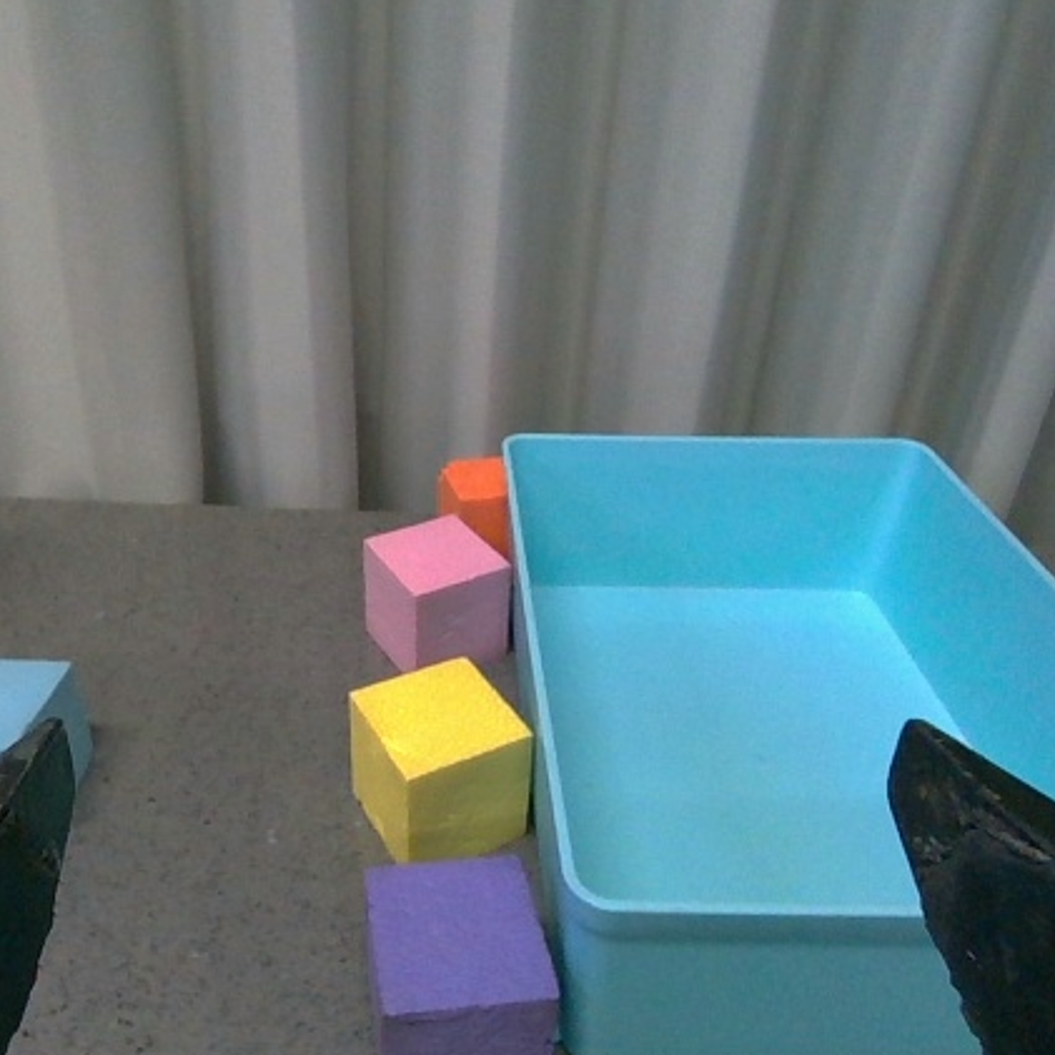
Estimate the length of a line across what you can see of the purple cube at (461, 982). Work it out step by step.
True size ≈ 5.7 cm
Edges: (375, 991), (552, 974)
Size in the image = √((552 - 375)² + (991 - 974)²) = 178 px
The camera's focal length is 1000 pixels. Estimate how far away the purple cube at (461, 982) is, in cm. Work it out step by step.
Distance = focal length · true size / size in the image = 1000 · 5.7 / 178 = 32.0 cm
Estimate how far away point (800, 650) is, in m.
0.563
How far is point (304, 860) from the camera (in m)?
0.439
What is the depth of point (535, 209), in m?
0.632
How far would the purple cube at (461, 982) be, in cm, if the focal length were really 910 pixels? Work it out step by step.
Distance = focal length · true size / size in the image = 910 · 5.7 / 178 = 29.1 cm
